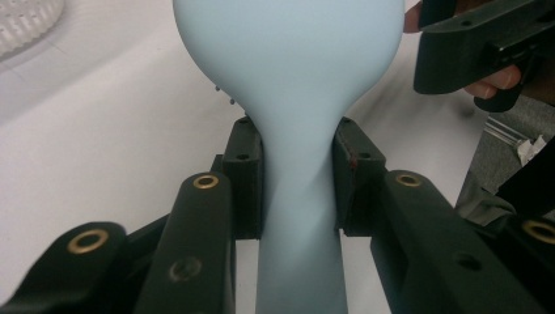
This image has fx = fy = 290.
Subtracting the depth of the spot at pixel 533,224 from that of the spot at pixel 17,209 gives 3.2 inches.
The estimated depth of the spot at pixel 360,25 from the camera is 3.0 inches.
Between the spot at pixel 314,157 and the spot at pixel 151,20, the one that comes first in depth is the spot at pixel 314,157.
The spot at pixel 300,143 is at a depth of 3.5 inches.
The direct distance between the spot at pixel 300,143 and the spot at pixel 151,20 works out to 8.0 inches.
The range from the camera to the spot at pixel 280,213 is 3.4 inches.
